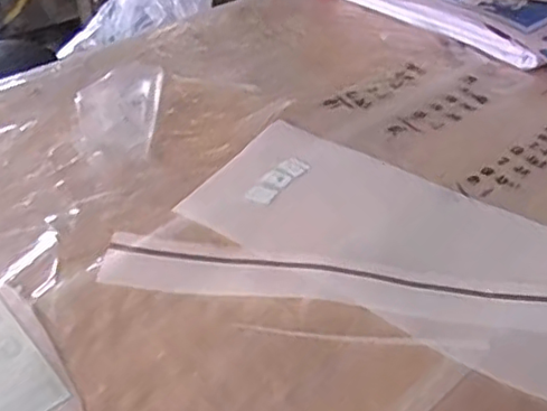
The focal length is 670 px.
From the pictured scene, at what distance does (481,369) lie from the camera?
1.184 ft

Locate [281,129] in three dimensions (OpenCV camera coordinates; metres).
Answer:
(0.007, -0.062, 0.543)

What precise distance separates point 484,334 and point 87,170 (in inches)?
12.11

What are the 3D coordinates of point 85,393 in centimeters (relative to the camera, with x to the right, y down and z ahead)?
(-9.9, 10.0, 36.2)

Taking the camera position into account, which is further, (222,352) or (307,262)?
(307,262)

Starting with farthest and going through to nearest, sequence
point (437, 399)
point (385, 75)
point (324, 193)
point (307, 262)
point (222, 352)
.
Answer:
point (385, 75)
point (324, 193)
point (307, 262)
point (222, 352)
point (437, 399)

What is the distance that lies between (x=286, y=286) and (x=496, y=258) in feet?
0.46

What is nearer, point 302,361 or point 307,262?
point 302,361

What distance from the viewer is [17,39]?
7.692 feet

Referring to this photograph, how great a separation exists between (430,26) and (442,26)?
0.061 ft

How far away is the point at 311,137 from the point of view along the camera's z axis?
1.762ft

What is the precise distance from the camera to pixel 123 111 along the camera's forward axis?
1.832 feet

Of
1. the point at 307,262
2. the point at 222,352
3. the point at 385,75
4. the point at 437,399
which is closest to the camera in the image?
the point at 437,399

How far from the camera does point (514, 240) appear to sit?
1.445ft

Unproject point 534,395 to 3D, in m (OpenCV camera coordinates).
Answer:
(0.137, 0.100, 0.344)

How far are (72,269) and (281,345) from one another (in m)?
0.14

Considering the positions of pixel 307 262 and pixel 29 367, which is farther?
pixel 307 262

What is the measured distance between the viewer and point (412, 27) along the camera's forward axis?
69.1 cm

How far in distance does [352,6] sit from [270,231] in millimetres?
388

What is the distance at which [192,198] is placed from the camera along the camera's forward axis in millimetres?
478

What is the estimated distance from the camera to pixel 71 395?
0.36 meters

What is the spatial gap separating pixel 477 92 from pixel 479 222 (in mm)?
181

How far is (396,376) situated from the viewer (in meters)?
0.36
